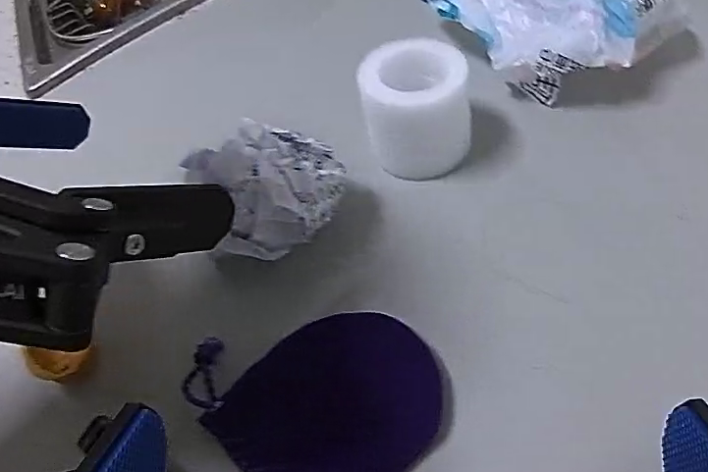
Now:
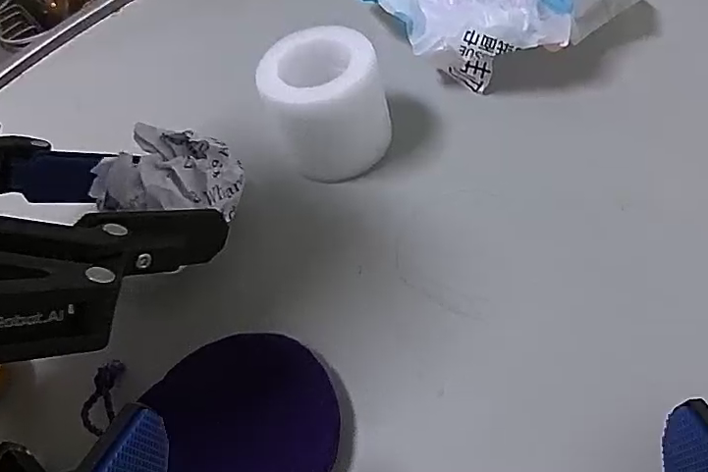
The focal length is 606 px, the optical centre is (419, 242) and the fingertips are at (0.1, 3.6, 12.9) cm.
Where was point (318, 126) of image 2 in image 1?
[413, 128]
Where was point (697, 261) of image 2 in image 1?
out of view
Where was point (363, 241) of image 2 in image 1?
[452, 235]
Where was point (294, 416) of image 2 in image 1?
[395, 390]
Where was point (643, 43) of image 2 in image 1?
[688, 67]
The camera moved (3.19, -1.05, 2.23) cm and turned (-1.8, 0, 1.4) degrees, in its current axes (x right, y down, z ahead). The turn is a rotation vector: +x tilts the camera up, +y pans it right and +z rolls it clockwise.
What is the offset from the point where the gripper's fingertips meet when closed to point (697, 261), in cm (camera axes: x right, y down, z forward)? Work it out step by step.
In image 1: out of view, so can't triangulate
Depth ≈ 19.1 cm
Right of the camera ≈ 9.5 cm
Down from the camera ≈ 0.6 cm
From the fingertips = (right, down, depth) − fingertips = (9.5, 0.6, 19.1) − (0.1, 3.6, 12.9) = (9.4, -3.0, 6.2) cm
Would closing now pinch that exact spot? no
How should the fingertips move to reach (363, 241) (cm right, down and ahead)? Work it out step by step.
In image 1: (452, 235)
Lens distortion: small
Without the rotation = (452, 235) rotated by (1.8, 0, -1.4) degrees = (452, 215)
Parallax in x = 452 − 363 = 89 px
Pixels from centre = 452 − 419 = 33 px
Depth = (focal length × move right − pixels from centre × move ahead) ÷ parallax = (606 × 3.19 − 33 × 2.23) ÷ 89 = (1933.14 − 73.59) ÷ 89 = 1859.55 ÷ 89 = 20.9 cm
Right of the camera = (x − centre x) × depth ÷ focal length = (363 − 419) × 20.9 ÷ 606 = -1.9 cm
Down from the camera = (y − centre y) × depth ÷ focal length = (241 − 242) × 20.9 ÷ 606 = 0.0 cm
From the fingertips = (right, down, depth) − fingertips = (-1.9, 0.0, 20.9) − (0.1, 3.6, 12.9) = (-2.0, -3.6, 8.0) cm
Would closing now pinch that exact spot? no
